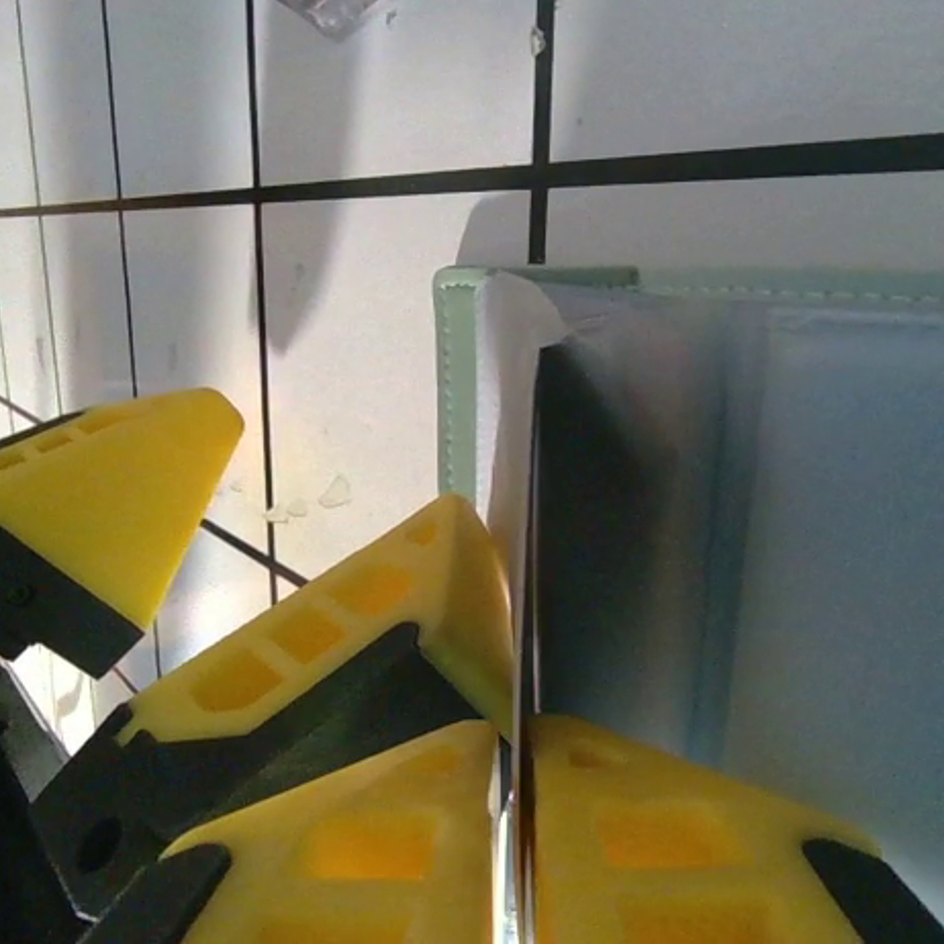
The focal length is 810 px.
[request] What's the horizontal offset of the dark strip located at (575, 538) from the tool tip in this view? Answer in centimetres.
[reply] right 1.1
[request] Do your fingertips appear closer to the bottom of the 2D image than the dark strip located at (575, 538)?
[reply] yes
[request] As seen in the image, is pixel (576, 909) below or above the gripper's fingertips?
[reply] below
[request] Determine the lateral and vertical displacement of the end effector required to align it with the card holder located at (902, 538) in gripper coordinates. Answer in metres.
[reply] right 0.047, up 0.022
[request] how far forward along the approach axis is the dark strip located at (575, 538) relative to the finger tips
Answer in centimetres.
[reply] 4.2
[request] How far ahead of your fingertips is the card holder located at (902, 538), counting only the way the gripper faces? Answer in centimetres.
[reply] 1.3
